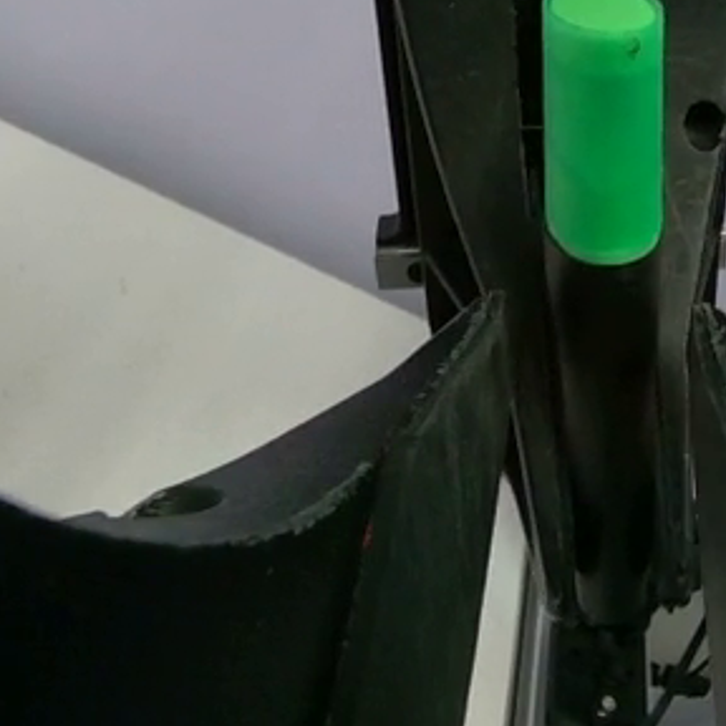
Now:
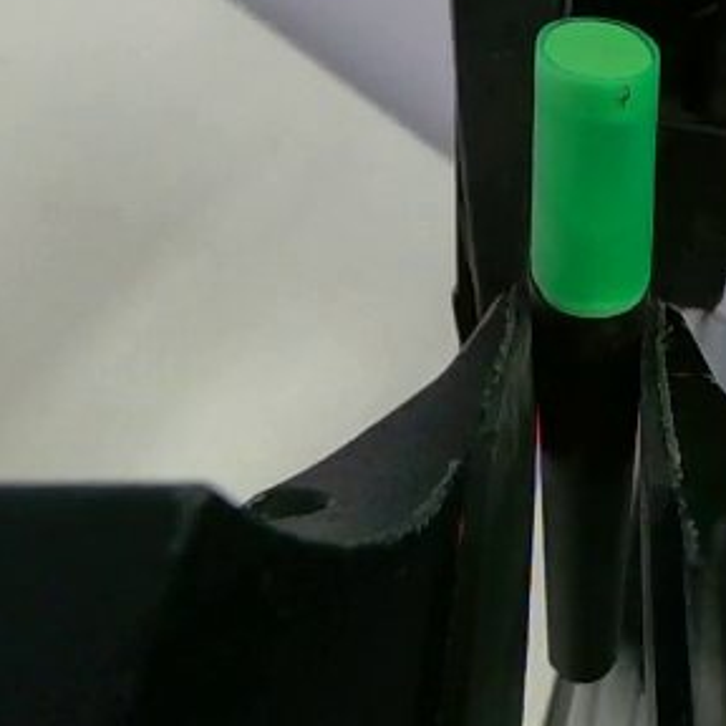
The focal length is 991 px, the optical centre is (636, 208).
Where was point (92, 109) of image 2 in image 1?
out of view
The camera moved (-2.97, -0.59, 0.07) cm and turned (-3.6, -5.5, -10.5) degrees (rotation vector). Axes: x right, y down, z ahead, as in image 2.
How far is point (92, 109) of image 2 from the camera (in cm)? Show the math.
Same point in image 1: out of view, so can't triangulate
Depth by eye ≈ 64.8 cm
